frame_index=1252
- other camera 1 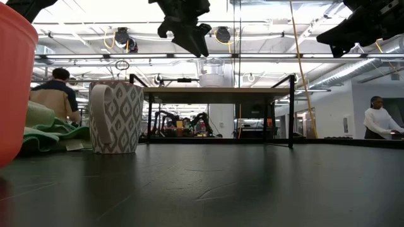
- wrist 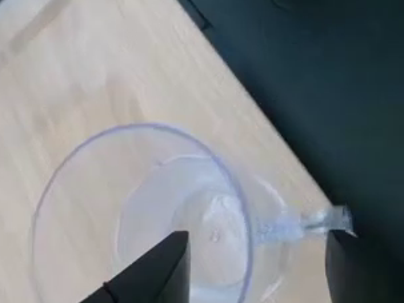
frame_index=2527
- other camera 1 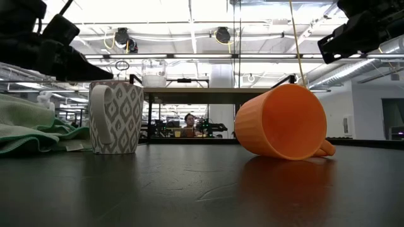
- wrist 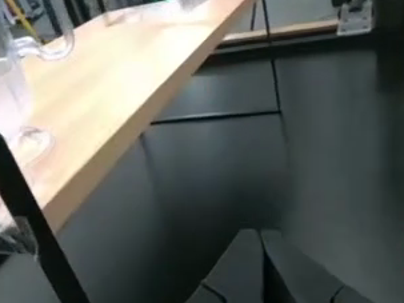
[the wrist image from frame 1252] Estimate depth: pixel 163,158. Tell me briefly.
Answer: Along the camera's viewing axis, pixel 163,158 is 22.6 centimetres out.
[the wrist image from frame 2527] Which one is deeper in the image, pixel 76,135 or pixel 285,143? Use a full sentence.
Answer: Of pixel 285,143 and pixel 76,135, the camera is farther from pixel 285,143.
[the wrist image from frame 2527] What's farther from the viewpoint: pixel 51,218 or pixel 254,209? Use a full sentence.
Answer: In terms of distance to the camera, between pixel 51,218 and pixel 254,209 the larger belongs to pixel 254,209.
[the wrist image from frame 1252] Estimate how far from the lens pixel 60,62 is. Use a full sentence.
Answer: Relative to the camera, pixel 60,62 sits at a depth of 26.3 centimetres.
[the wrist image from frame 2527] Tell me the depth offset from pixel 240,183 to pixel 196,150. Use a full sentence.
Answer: How much farther pixel 196,150 is than pixel 240,183 from the camera: 8.5 centimetres.
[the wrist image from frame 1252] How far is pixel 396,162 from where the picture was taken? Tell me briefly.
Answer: Measured from the camera, pixel 396,162 is 31.6 centimetres away.
